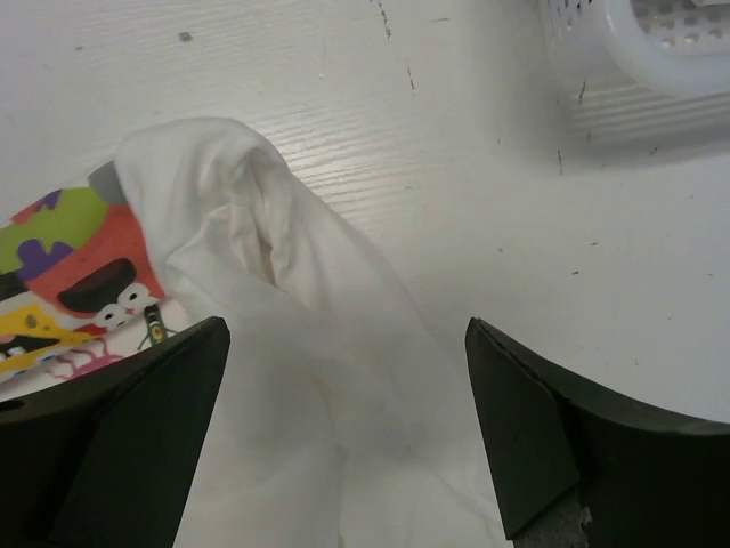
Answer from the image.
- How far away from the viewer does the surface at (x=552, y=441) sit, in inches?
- 3.3in or so.
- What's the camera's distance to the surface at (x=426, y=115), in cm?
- Looks like 25.7cm.
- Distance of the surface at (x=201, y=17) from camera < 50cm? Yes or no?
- Yes.
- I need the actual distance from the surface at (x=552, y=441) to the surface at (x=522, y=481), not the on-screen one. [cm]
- Somewhere around 2.1cm.
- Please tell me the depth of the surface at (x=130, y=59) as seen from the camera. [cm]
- Estimated at 23.4cm.
